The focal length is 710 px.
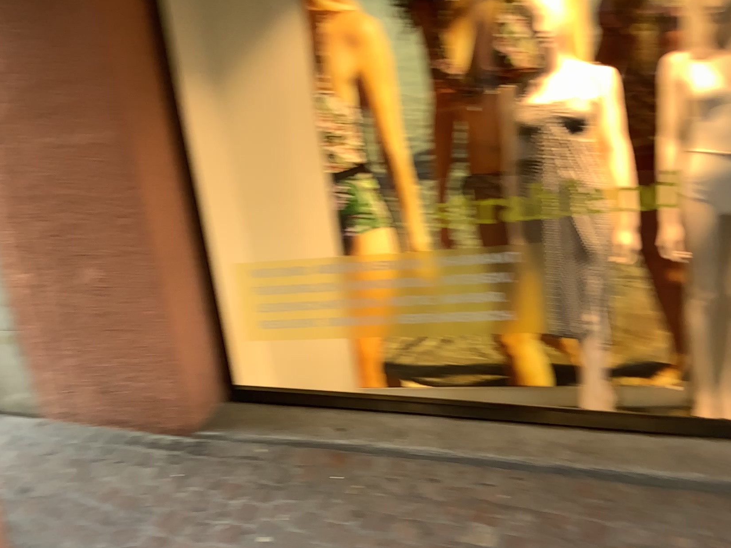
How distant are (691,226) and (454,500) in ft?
4.54

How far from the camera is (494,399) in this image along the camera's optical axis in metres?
2.98

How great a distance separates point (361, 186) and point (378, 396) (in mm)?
986

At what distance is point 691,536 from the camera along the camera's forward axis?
6.72 ft

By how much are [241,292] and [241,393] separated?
0.49 m

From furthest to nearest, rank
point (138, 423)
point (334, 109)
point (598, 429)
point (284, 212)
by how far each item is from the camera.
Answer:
point (284, 212) > point (334, 109) > point (138, 423) > point (598, 429)

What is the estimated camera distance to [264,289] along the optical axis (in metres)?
2.71

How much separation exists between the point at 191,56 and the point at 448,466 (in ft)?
6.89

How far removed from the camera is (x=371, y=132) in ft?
10.3

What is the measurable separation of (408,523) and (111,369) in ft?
4.13

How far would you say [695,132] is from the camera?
8.42 ft

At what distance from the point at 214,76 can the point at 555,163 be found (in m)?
1.59

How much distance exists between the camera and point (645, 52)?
2776 millimetres

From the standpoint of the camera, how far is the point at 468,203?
3102mm

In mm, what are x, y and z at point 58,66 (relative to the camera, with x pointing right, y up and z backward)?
(-1014, 685, -2307)

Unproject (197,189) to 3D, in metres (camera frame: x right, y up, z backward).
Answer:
(-0.79, 0.40, -3.30)

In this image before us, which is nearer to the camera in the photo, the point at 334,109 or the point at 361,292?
the point at 361,292

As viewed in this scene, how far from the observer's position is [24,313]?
2.64 m

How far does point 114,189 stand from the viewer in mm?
2413

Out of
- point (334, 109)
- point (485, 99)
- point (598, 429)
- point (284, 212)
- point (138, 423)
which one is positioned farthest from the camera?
point (284, 212)

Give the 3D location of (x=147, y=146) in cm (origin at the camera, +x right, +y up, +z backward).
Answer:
(-79, 47, -256)

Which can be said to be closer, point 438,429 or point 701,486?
point 701,486

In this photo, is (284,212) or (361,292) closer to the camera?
(361,292)
